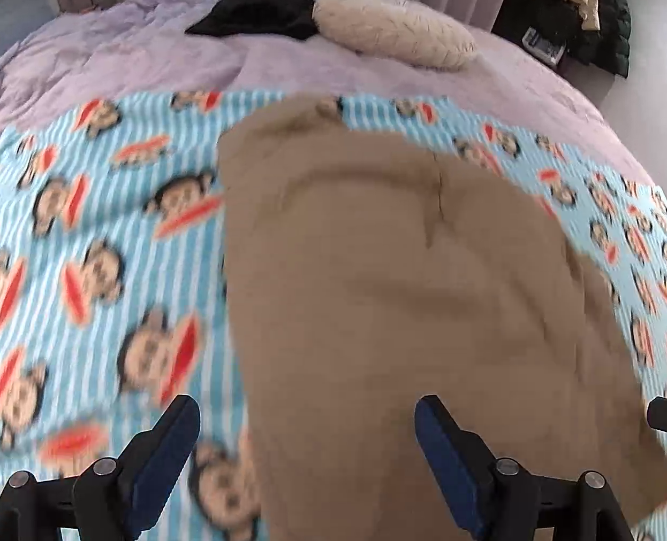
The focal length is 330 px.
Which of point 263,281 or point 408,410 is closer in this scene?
point 408,410

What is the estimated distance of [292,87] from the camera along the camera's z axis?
42.7 cm

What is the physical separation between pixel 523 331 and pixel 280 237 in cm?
14.2

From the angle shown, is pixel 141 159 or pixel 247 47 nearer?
pixel 141 159

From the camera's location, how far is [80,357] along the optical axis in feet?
0.619

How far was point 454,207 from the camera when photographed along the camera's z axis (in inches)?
7.34

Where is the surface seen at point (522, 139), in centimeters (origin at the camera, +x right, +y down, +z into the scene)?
(30.4, -21.8, 44.2)

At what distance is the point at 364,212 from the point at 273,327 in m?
0.079

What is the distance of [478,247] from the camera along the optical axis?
6.80 inches

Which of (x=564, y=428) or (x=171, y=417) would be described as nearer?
(x=171, y=417)

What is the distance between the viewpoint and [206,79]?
1.392 feet

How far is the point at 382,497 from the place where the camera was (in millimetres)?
108

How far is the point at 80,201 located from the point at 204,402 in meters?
0.233

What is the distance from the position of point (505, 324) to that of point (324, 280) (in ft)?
0.312

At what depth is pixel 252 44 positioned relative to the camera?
53.4 cm

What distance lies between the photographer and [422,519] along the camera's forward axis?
9.9 cm

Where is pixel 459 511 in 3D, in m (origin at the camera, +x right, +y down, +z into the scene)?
(0.033, 0.059, 0.062)

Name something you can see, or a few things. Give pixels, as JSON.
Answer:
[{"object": "bed", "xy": [117, 37]}]
